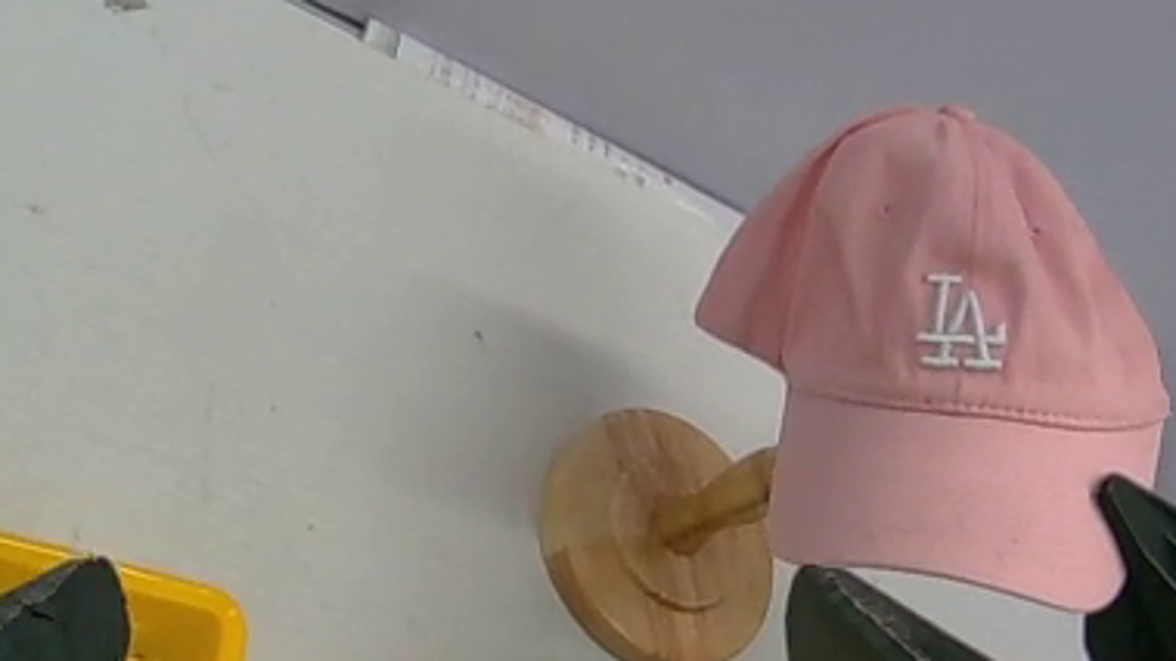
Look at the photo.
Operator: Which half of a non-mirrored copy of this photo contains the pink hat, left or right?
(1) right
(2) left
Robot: 1
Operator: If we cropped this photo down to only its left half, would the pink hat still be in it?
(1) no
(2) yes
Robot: 1
